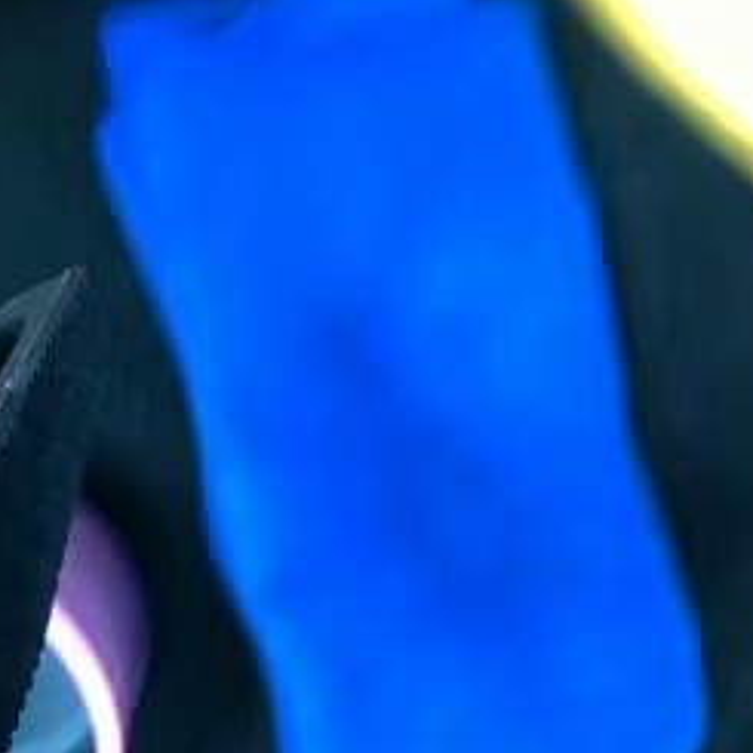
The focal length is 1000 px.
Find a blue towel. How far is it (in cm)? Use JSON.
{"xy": [348, 189], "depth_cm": 18.7}
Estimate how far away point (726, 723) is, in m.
0.25
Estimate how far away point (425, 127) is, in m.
0.19
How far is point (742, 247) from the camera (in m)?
0.23
